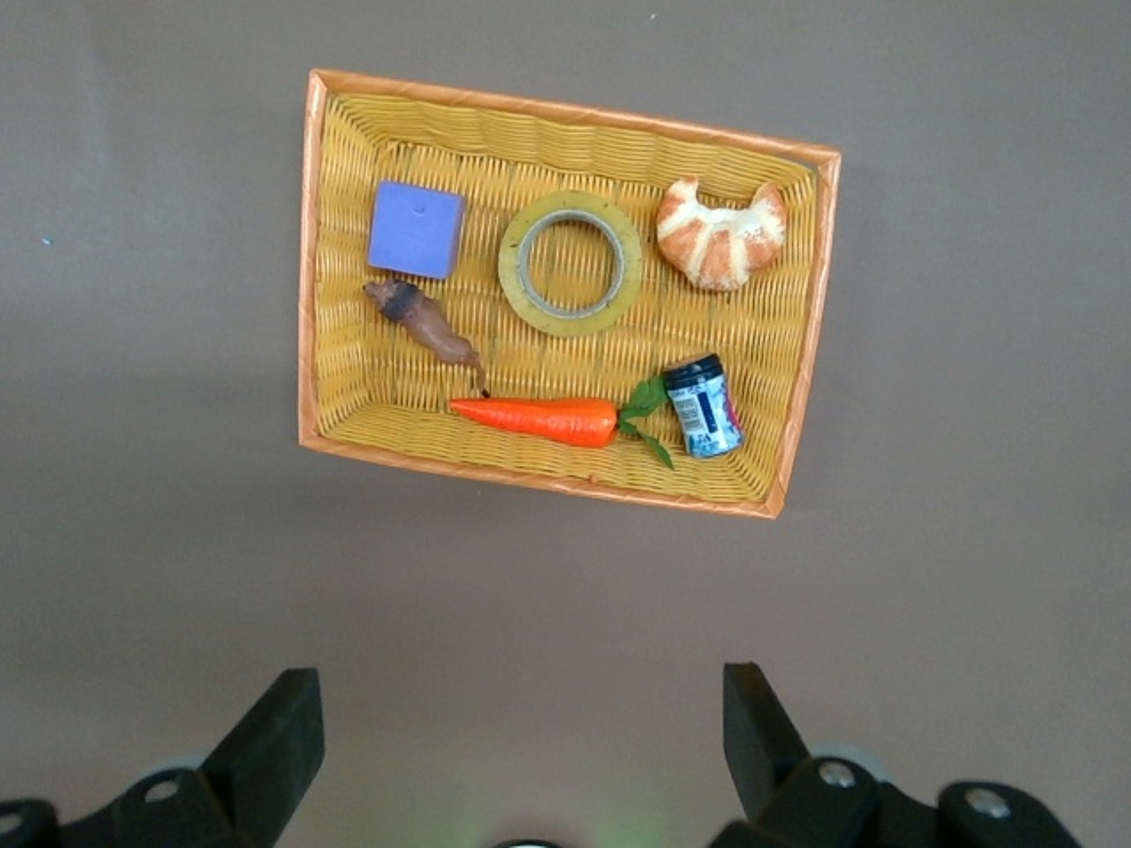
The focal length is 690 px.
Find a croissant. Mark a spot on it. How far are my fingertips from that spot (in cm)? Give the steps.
Where the fingertips would meet: pixel (524, 675), depth ≈ 16.4 cm
Croissant: pixel (720, 232), depth ≈ 52.0 cm
Ahead = object depth - fingertip depth = 52.0 - 16.4 = 35.6 cm
Right of the fingertips ≈ 12.6 cm
Down from the fingertips ≈ -20.8 cm
Straight-line distance = sqrt(ahead^2 + right^2 + down^2) = sqrt(35.6^2 + 12.6^2 + (-20.8)^2) = 43.1 cm
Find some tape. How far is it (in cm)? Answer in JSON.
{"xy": [569, 264], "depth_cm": 57.5}
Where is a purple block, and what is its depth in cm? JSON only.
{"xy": [416, 228], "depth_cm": 50.9}
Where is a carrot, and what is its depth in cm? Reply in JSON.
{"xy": [539, 419], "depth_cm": 57.2}
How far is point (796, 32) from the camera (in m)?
0.542
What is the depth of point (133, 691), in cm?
65.7
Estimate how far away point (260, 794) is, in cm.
11.9
